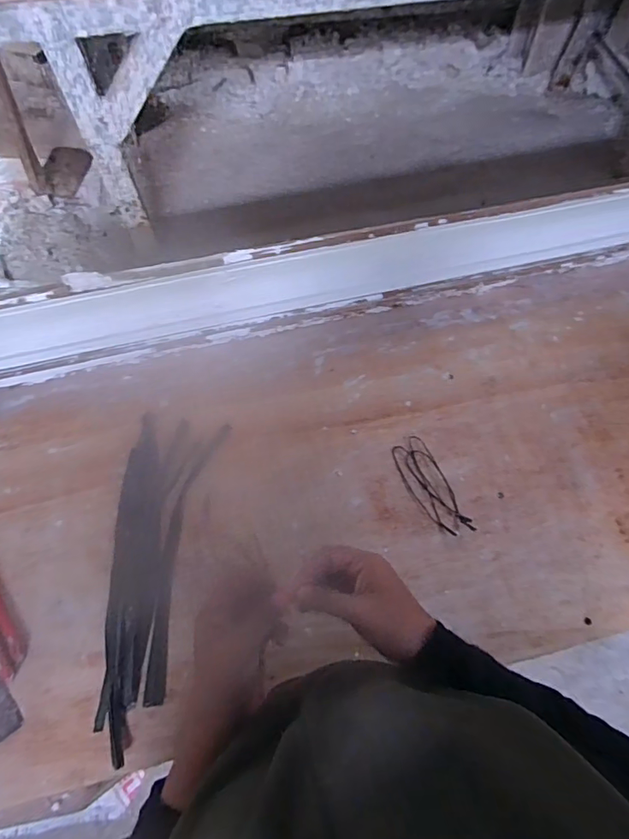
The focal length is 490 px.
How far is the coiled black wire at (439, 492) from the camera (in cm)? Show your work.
Edge pixels: (401, 443), (458, 535)
Actual size: about 13.2 cm
Size in the image = sqrt((458 - 401)^2 + (535 - 443)^2) = 108 px
Depth = focal length * actual size / size in the image = 490 * 13.2 / 108 = 59.9 cm
